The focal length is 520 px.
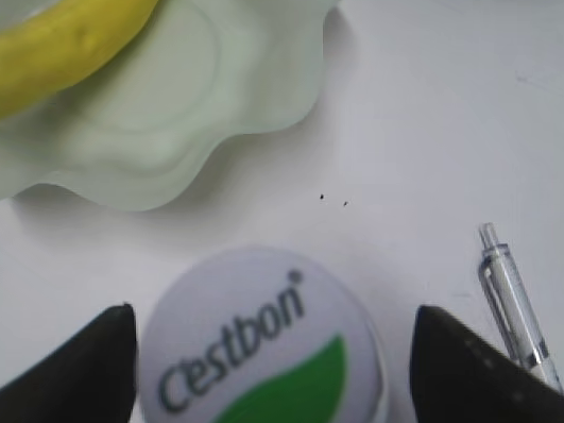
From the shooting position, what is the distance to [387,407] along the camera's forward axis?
0.744 feet

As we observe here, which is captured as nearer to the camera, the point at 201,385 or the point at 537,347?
the point at 201,385

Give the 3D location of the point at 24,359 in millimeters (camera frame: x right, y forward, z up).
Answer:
(-117, 236, -67)

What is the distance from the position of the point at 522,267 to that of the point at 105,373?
20.7 centimetres

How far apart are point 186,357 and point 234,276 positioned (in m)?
0.013

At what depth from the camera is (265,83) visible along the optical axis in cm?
26.1

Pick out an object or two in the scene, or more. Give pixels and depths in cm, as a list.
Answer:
- silver pen [515, 307]: 24.1 cm
- plate [240, 85]: 27.3 cm

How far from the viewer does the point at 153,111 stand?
27.2 cm

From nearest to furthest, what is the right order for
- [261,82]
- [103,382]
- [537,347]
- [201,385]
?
[201,385] → [103,382] → [537,347] → [261,82]

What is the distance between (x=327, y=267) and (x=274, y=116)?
75 mm

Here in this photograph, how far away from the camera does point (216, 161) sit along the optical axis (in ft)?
0.871

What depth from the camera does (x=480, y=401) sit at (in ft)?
0.288

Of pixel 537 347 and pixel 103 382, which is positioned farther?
pixel 537 347

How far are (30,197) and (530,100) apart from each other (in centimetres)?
26.0

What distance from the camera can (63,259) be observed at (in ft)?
0.822

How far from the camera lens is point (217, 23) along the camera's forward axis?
0.290 meters

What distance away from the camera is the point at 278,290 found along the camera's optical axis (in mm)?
75

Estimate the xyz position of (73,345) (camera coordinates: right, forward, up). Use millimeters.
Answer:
(-38, 96, -25)
